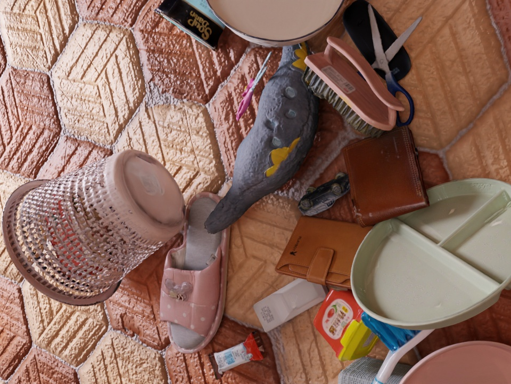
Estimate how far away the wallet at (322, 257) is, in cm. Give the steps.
Opposite edges: (276, 264), (351, 287)
True span ≈ 11.0 cm
Span in pixels = √((351 - 276)² + (287 - 264)²) = 78 px
Focal length ≈ 490 px
Depth = focal length × true span / span in pixels = 490 × 11.0 / 78 = 69.1 cm
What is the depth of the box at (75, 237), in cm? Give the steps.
Opposite edges: (70, 176), (70, 280)
True span ≈ 18.8 cm
Span in pixels = 280 - 176 = 104 px
Depth = focal length × true span / span in pixels = 490 × 18.8 / 104 = 88.6 cm
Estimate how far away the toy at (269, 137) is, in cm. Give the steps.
Opposite edges: (303, 42), (219, 232)
True span ≈ 30.3 cm
Span in pixels = √((303 - 219)² + (232 - 42)²) = 208 px
Depth = focal length × true span / span in pixels = 490 × 30.3 / 208 = 71.4 cm
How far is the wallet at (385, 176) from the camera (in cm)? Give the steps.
Opposite edges: (373, 137), (393, 217)
True span ≈ 11.2 cm
Span in pixels = √((393 - 373)² + (217 - 137)²) = 82 px
Depth = focal length × true span / span in pixels = 490 × 11.2 / 82 = 66.9 cm
